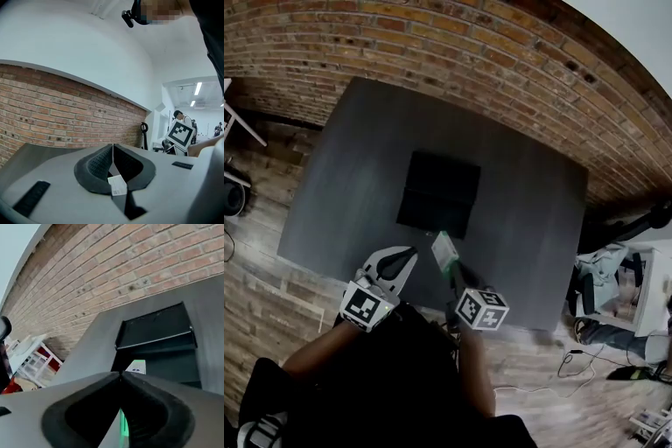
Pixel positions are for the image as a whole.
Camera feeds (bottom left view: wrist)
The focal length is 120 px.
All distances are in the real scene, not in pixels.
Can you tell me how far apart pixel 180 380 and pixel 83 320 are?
3.055ft

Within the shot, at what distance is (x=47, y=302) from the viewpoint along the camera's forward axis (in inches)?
43.68

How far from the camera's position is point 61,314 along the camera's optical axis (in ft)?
3.76

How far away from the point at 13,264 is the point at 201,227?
3.989 feet

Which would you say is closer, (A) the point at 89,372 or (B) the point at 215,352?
(B) the point at 215,352

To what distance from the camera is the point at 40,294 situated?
107.6cm

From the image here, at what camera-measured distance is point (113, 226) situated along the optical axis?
45.8 cm

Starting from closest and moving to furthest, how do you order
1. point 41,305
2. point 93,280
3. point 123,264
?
point 123,264
point 93,280
point 41,305

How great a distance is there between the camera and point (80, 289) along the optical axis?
0.83 meters

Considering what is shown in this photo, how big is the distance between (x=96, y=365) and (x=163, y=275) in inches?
20.74

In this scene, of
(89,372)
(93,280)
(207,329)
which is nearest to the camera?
(207,329)

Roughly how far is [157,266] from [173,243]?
13.9cm

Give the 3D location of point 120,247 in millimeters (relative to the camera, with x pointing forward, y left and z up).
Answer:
(526, -38, 438)

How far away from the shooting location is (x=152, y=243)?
1.486 feet

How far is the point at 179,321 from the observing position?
324 mm

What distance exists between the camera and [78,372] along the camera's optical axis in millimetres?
547

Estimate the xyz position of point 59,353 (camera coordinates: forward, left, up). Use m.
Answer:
(1.948, 0.824, -0.283)

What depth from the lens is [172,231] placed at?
38.0cm

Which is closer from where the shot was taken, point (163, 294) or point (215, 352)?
point (215, 352)

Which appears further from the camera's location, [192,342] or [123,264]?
[123,264]

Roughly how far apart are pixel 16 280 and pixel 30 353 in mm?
781

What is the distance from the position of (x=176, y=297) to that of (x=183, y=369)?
0.37 m

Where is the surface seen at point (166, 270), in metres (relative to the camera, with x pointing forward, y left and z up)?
(0.523, -0.267, 0.313)
